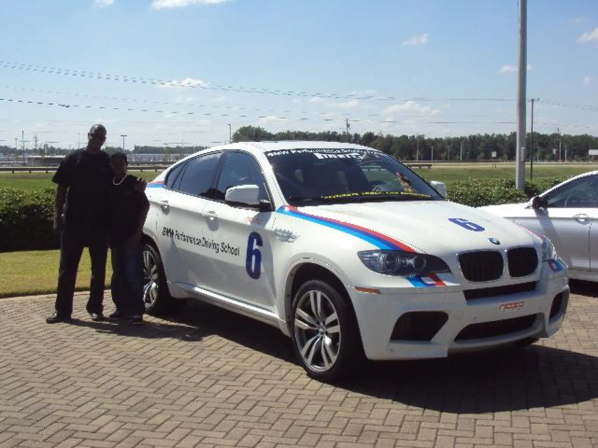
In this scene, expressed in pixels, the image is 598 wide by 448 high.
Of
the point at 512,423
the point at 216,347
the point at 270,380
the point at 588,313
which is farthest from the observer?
the point at 588,313

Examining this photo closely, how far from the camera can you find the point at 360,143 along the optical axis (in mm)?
7680

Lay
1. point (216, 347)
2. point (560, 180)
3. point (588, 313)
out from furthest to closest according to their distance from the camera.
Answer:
point (560, 180), point (588, 313), point (216, 347)

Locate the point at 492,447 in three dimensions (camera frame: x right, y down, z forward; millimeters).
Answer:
(1072, 1242, 4191)

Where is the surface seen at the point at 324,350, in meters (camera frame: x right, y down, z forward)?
(0.19, 0.90, 5.38)

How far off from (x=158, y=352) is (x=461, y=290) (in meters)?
2.80

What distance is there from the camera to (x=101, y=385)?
18.0ft

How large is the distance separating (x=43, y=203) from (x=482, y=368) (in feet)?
32.1

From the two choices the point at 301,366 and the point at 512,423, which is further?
the point at 301,366

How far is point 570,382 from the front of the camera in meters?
5.40

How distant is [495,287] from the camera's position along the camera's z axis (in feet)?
16.7

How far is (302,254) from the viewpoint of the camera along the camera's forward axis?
5484mm

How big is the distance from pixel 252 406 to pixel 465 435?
141 cm

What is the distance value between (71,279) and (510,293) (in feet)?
14.8

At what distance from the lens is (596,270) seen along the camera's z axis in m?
8.65

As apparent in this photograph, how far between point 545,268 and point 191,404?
2.68 m

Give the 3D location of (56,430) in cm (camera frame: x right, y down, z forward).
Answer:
(-147, 125, 456)

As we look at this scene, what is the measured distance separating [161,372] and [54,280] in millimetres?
4537

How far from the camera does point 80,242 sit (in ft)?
25.1

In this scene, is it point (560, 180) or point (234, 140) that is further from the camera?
point (560, 180)

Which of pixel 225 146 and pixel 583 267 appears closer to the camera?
pixel 225 146

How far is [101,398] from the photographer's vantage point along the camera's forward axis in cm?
519

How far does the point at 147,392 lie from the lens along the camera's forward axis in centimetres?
532
